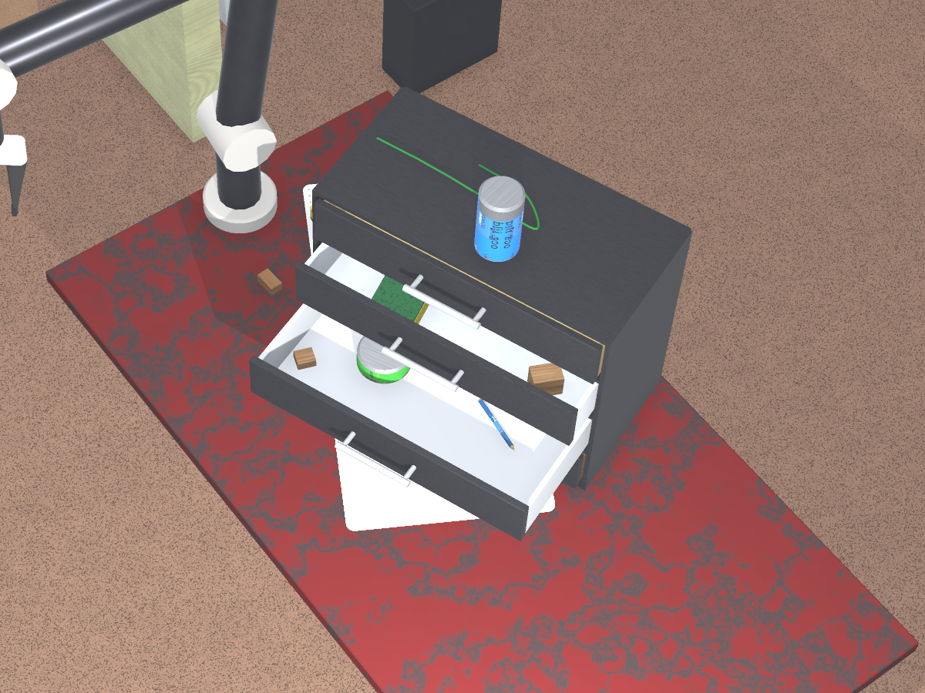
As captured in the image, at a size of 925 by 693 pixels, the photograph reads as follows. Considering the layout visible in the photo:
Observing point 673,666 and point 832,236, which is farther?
point 832,236

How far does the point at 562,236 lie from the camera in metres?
3.148

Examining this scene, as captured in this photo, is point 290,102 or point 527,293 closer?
point 527,293

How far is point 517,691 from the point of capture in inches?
124.31

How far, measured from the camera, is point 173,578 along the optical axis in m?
4.298

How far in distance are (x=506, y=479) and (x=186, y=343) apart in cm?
60.1

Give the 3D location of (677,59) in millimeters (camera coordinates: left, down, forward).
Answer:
(-513, -686, 5170)

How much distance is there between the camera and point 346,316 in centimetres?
325.0

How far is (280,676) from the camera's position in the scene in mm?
4186

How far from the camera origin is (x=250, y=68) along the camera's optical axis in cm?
334.0

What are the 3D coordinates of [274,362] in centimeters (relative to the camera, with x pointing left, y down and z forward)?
(28.7, 2.4, 331.2)

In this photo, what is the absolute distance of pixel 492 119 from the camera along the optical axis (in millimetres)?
5033

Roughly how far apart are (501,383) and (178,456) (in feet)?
4.845

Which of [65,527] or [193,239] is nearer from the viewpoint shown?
[193,239]

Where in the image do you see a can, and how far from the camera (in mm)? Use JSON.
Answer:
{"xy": [499, 218], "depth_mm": 3029}

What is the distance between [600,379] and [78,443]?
5.523 feet

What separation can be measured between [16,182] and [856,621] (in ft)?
4.694

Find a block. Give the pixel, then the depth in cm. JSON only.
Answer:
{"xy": [304, 358], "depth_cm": 333.0}

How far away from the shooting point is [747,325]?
4.726 m
